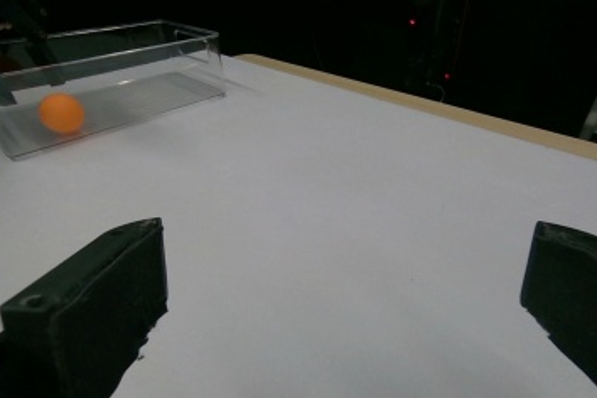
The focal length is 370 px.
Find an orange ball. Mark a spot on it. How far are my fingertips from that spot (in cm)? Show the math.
Where the fingertips would meet: pixel (335, 223), depth ≈ 11.2 cm
Orange ball: pixel (61, 113), depth ≈ 36.6 cm
Forward = object depth - fingertip depth = 36.6 - 11.2 = 25.4 cm
Right of the fingertips ≈ -25.5 cm
Down from the fingertips ≈ -9.5 cm
Distance = sqrt(forward^2 + right^2 + down^2) = sqrt(25.4^2 + (-25.5)^2 + (-9.5)^2) = 37.2 cm
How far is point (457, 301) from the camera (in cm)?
21.2
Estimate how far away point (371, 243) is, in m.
0.253
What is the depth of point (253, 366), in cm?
18.1
